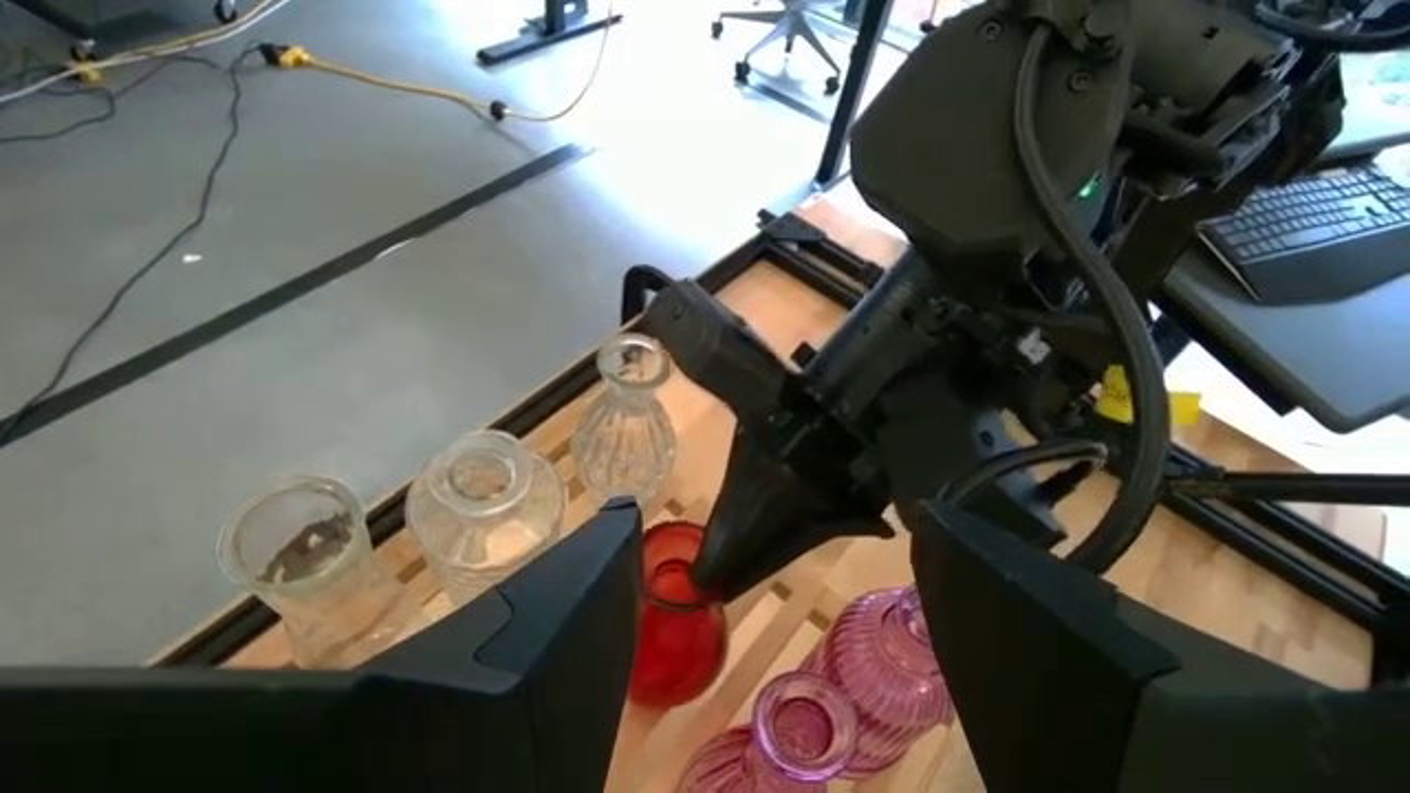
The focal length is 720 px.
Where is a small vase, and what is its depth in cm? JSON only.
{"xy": [624, 439], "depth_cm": 39.4}
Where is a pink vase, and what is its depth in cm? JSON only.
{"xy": [873, 657], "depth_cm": 30.0}
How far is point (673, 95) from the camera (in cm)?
288.7
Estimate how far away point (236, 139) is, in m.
2.325
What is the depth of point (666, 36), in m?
3.212
